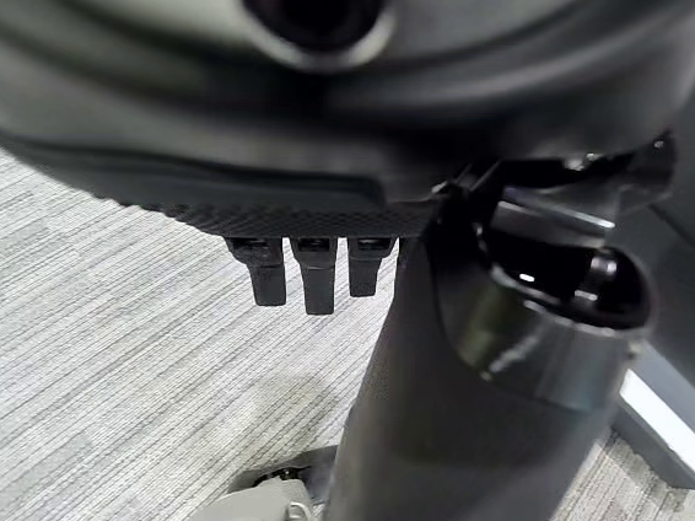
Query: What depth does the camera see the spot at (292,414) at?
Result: The spot at (292,414) lies at roughly 60.8 cm from the camera.
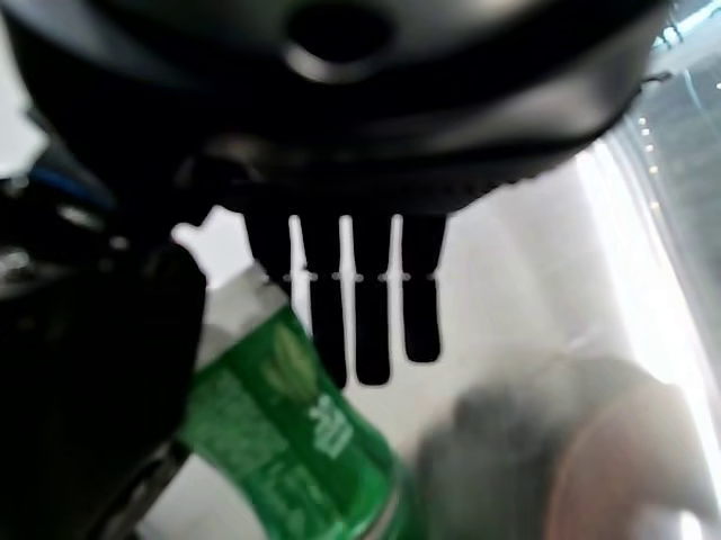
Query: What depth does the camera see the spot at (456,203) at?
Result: The spot at (456,203) lies at roughly 7.6 cm from the camera.
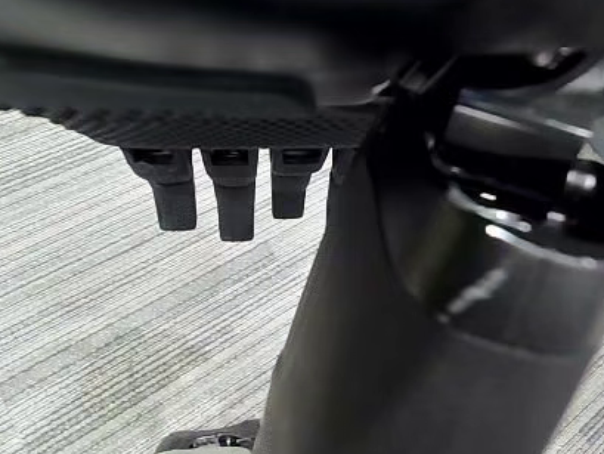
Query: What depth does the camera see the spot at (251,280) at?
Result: The spot at (251,280) lies at roughly 62.6 cm from the camera.
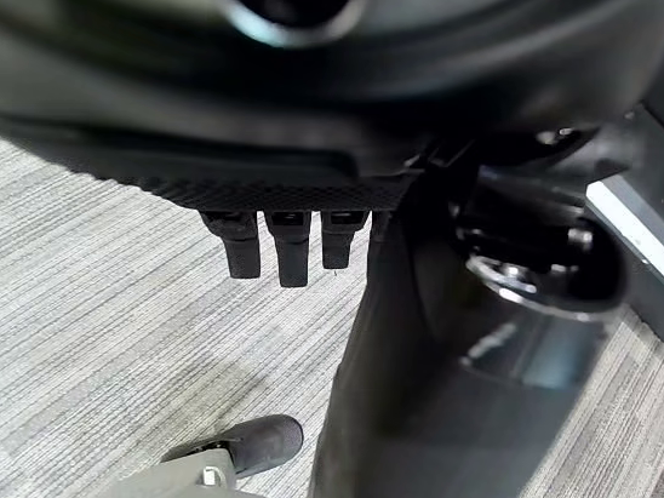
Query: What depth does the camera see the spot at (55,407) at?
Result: The spot at (55,407) lies at roughly 52.1 cm from the camera.
